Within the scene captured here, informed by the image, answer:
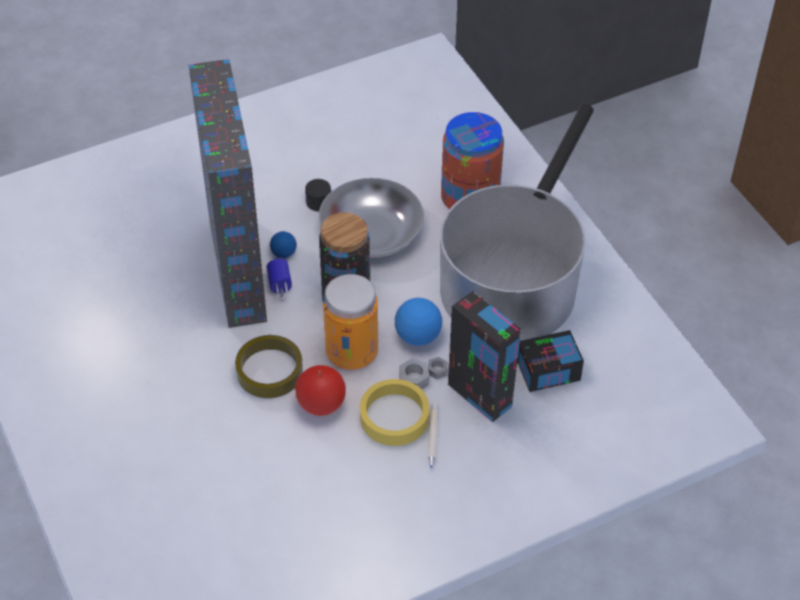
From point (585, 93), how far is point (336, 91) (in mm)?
1344

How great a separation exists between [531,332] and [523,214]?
7.48 inches

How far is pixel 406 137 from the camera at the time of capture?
2.355 meters

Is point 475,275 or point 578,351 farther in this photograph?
point 475,275

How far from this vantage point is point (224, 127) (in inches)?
75.64

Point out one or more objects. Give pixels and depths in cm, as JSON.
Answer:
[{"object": "box", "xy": [229, 191], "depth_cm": 190.1}]

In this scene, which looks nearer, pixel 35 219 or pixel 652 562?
pixel 35 219

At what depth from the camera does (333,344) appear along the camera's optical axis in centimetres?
202.4

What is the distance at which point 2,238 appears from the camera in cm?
221.3

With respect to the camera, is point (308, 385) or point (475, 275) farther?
point (475, 275)

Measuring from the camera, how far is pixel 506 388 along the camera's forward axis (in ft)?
6.464

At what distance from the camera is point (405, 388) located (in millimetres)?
2019

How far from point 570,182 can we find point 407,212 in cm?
135.1

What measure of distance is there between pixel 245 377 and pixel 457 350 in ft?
0.953

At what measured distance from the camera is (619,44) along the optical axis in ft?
11.698

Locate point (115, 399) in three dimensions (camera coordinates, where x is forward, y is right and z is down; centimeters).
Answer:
(202.6, -38.4, 13.4)

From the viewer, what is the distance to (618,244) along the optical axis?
339.2cm

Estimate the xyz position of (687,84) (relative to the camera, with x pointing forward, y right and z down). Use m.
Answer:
(3.738, 0.715, -0.536)
